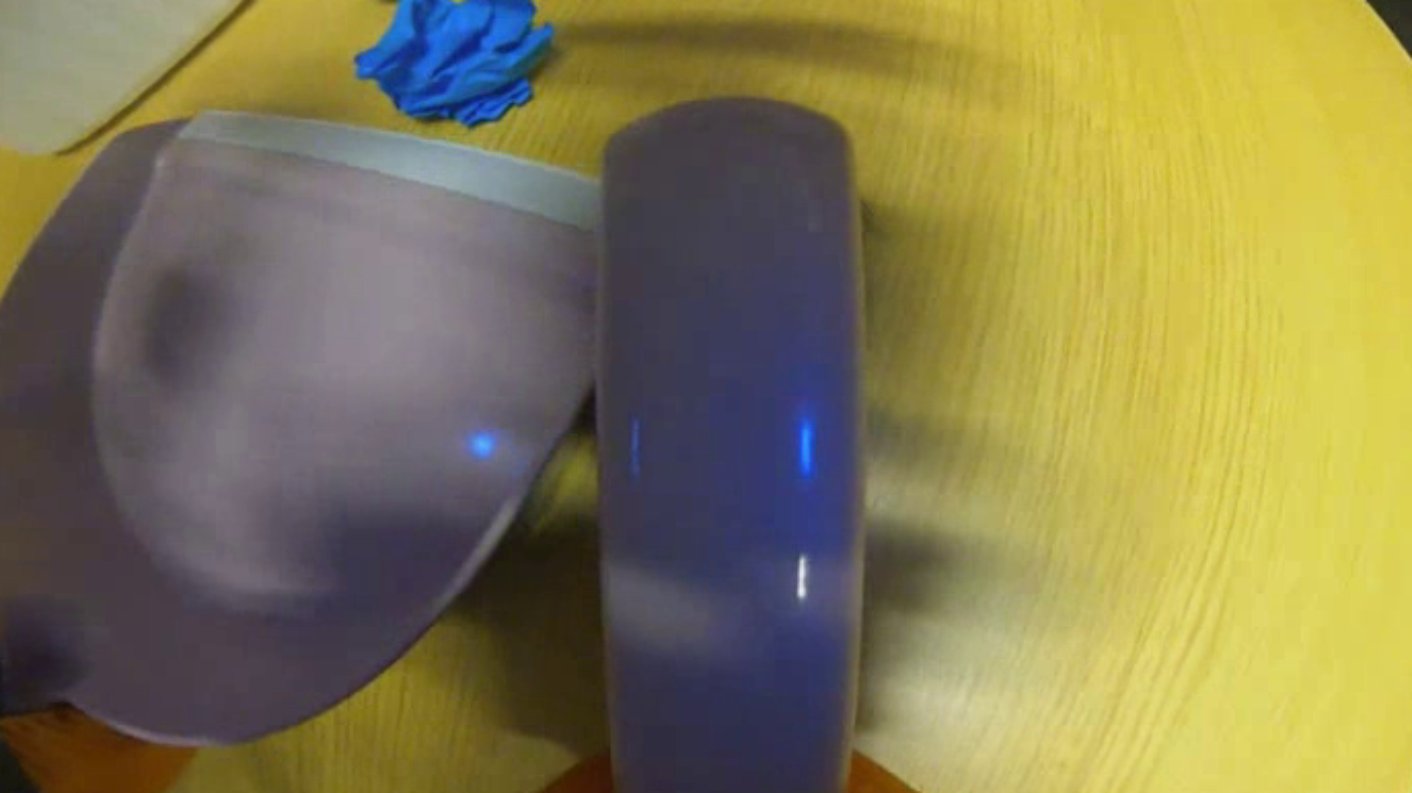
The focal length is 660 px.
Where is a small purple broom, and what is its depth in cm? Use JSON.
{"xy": [730, 438], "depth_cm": 7.9}
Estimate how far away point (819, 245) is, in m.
0.08
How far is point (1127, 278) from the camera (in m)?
0.12
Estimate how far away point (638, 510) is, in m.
0.08
